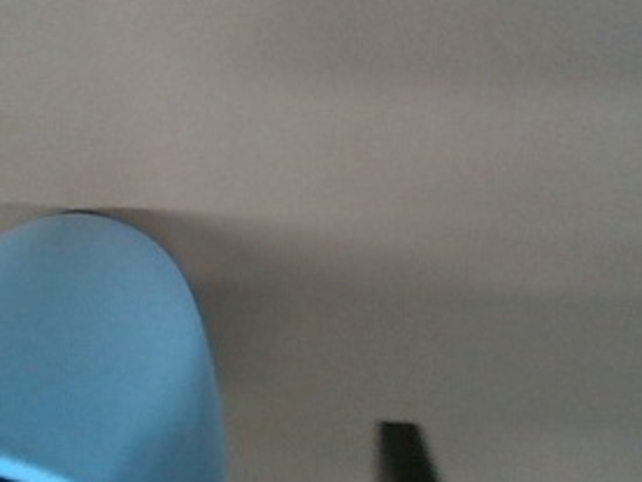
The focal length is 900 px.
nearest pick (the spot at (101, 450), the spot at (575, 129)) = the spot at (101, 450)
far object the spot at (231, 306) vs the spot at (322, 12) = the spot at (231, 306)
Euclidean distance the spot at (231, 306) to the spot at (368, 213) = 4 centimeters
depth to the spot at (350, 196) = 21 centimeters
